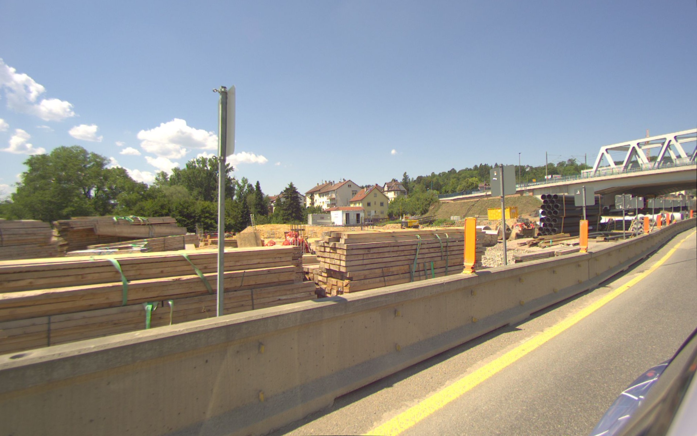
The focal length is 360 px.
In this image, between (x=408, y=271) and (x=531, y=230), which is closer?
(x=408, y=271)

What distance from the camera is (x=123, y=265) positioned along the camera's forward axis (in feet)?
16.6

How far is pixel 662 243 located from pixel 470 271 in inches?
498

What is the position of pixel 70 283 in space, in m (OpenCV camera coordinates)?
(-3.61, 0.89, 4.75)

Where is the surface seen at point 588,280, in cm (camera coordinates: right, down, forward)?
(524, 138, 773)

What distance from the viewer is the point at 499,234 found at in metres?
23.8

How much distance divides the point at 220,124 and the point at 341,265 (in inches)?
206

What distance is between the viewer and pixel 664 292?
7347 millimetres

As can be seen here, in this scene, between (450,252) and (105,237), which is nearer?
(450,252)

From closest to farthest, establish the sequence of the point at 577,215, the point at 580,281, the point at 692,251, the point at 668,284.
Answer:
the point at 580,281, the point at 668,284, the point at 692,251, the point at 577,215

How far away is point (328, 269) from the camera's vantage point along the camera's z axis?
8.27 metres

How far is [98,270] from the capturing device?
4.91 meters

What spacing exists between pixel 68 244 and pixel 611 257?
15.2 metres

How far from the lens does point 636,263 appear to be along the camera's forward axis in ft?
38.7

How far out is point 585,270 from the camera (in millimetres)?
7710

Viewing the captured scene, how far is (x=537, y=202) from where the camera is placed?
78.0 metres

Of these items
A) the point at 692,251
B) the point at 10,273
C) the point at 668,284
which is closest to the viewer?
the point at 10,273

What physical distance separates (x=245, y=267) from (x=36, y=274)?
2.71 meters

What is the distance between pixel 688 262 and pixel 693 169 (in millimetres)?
61167

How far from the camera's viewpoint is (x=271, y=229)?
43055mm

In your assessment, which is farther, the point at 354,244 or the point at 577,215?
the point at 577,215

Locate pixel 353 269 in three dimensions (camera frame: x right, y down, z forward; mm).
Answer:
(215, 1148, 7771)

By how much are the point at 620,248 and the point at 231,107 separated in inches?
456
